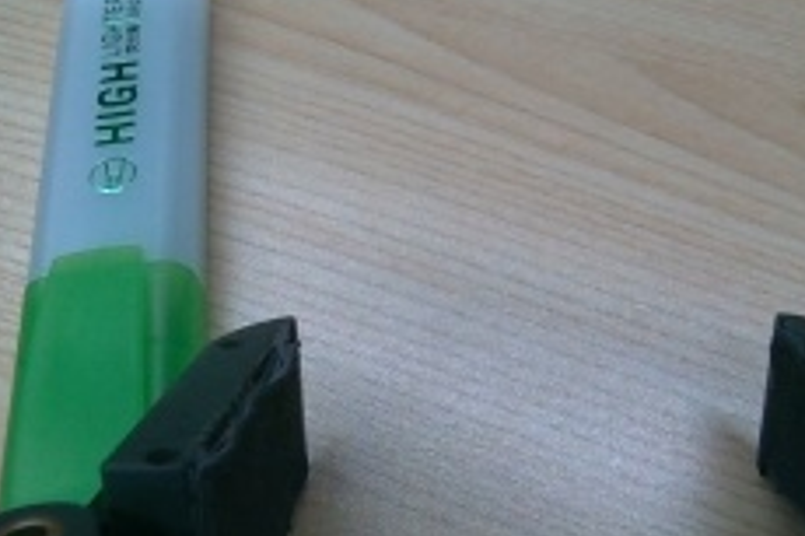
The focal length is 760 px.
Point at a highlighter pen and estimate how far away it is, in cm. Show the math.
Pixel: (117, 296)
Endpoints: (41, 215), (204, 235)
Size in pixels = sqrt((204 - 41)^2 + (235 - 215)^2) = 164 px
Real size ≈ 2.4 cm
Distance = focal length * real size / size in pixels = 760 * 2.4 / 164 = 11.1 cm
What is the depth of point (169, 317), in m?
0.107
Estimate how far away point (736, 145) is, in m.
0.140
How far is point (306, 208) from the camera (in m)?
0.133
